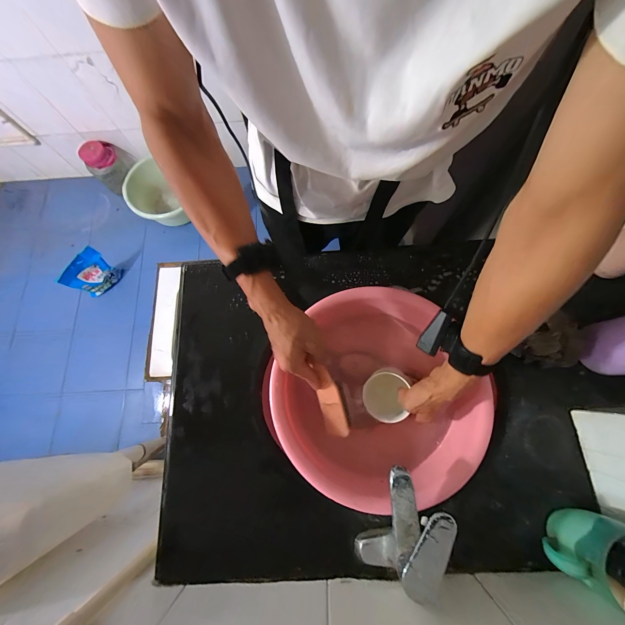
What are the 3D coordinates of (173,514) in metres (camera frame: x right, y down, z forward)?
(-0.217, 0.315, 0.419)

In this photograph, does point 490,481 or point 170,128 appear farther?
point 490,481

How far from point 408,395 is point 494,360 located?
0.470 feet

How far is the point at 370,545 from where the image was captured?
37.7 cm

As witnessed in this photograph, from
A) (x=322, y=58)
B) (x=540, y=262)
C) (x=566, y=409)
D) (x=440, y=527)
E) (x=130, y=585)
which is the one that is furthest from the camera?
(x=566, y=409)

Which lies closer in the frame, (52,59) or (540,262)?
(540,262)

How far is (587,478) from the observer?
396mm

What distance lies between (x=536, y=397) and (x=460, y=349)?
7.99 inches

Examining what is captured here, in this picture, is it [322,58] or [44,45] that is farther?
[44,45]

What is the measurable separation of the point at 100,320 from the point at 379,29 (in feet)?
5.10

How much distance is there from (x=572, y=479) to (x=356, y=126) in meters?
0.56

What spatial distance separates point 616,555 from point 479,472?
0.14 m

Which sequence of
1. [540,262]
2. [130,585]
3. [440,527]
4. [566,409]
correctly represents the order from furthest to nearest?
[566,409], [130,585], [440,527], [540,262]

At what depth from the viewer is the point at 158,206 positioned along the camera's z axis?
55.31 inches

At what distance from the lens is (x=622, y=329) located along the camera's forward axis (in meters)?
0.38

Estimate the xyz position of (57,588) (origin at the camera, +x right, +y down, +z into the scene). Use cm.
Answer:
(-40.1, 43.5, 42.4)

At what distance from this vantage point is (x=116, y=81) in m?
1.08

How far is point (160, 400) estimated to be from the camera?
4.023 ft

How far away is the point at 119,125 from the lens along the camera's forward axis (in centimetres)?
118.7

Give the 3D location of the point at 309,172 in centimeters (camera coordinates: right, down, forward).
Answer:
(-0.4, -19.0, 36.4)

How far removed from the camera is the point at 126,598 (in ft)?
1.19

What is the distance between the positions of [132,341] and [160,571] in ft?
3.77

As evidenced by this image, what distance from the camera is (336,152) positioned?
0.29m
